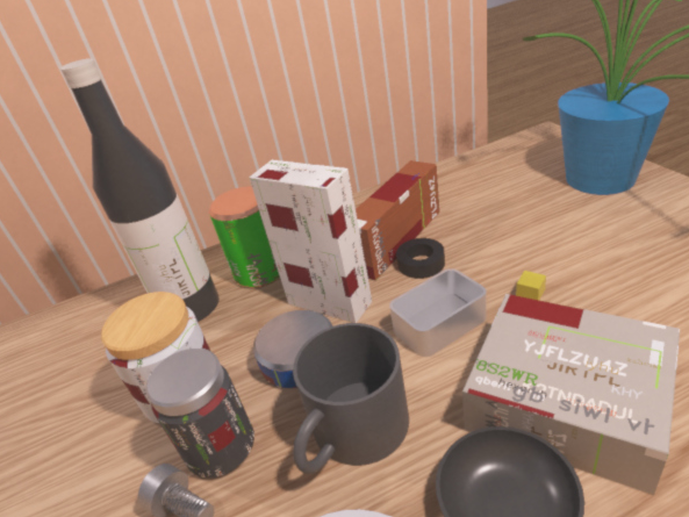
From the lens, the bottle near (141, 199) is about 20 inches away.
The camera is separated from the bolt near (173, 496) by 16 inches.
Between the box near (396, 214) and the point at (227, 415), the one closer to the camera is the point at (227, 415).
